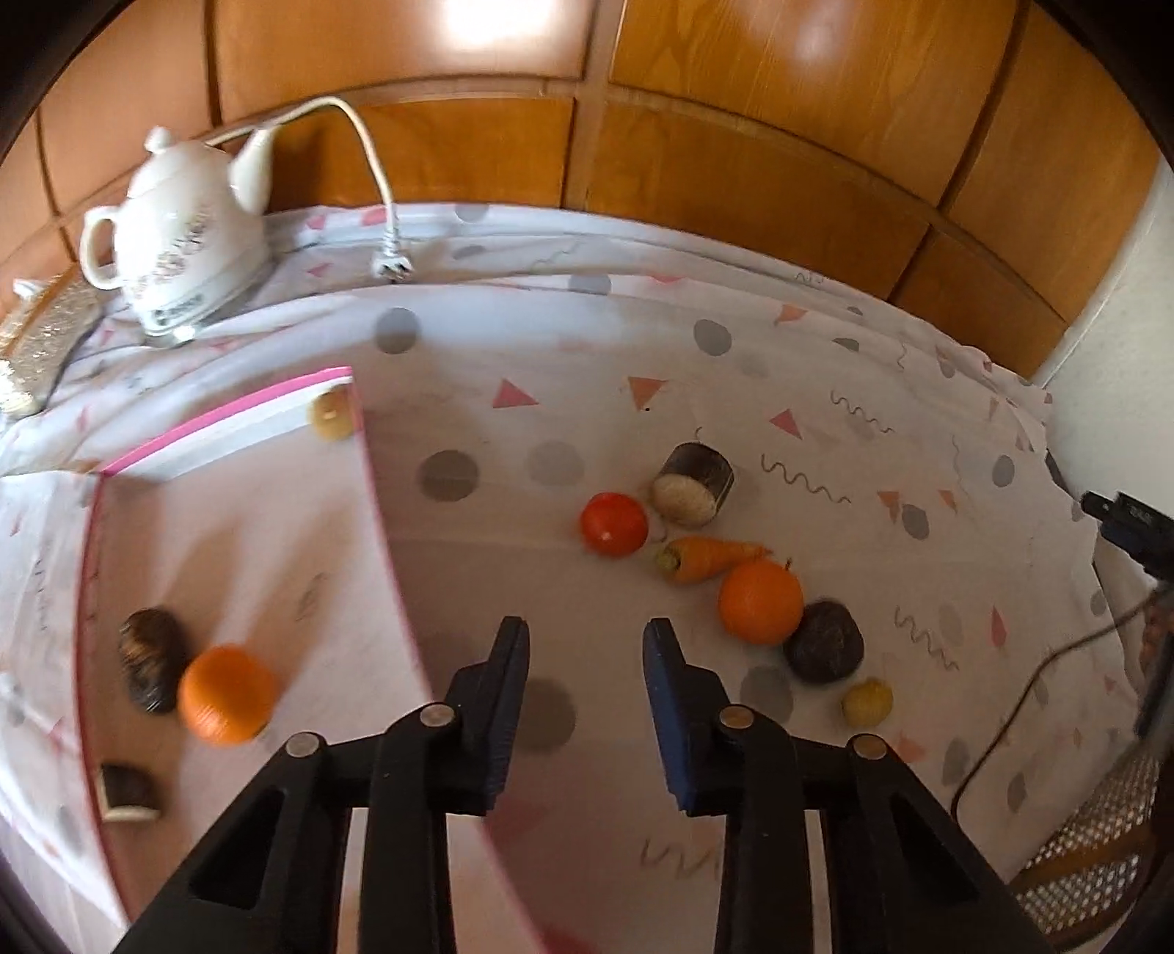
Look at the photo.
Roughly where is the carrot relative to the camera, in inches? Use x right, y up, z backward for the axes and give x, y, z.
[1.9, -0.8, -7.7]
